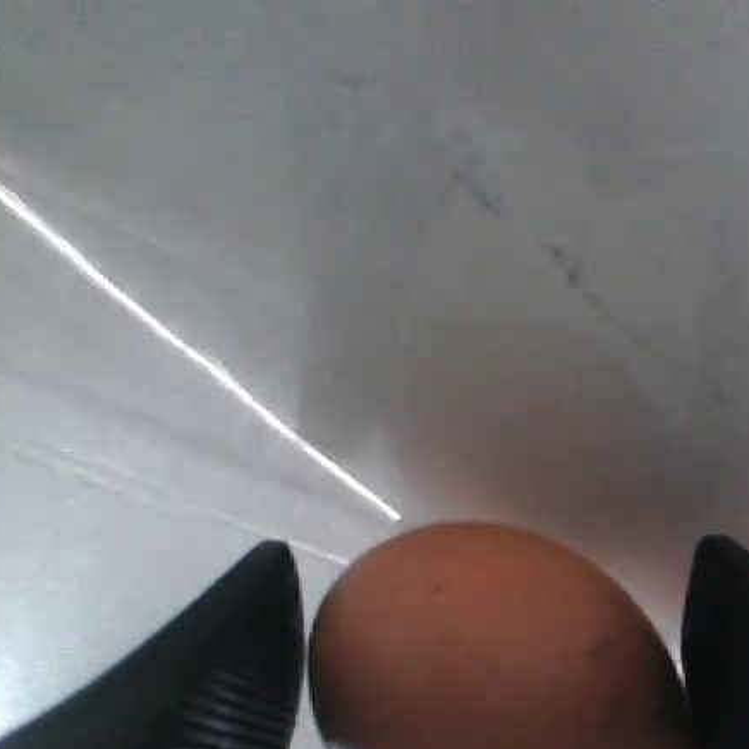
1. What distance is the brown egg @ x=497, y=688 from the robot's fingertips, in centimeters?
2.2 cm.
